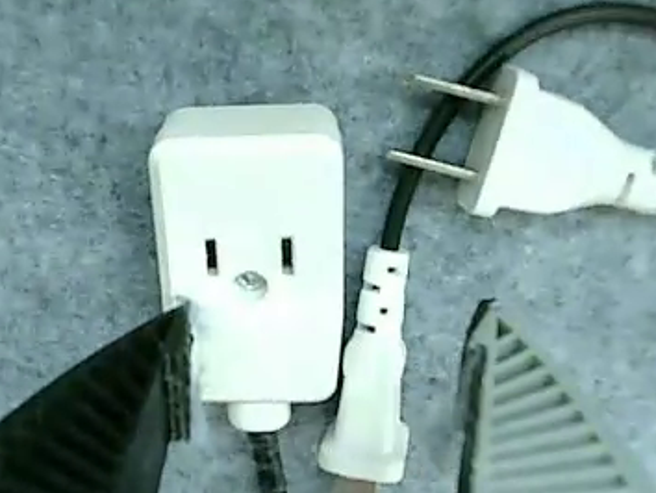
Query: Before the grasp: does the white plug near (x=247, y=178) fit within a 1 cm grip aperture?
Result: no
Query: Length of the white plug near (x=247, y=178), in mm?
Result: about 62 mm
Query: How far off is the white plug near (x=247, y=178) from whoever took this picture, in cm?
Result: about 13.6 cm
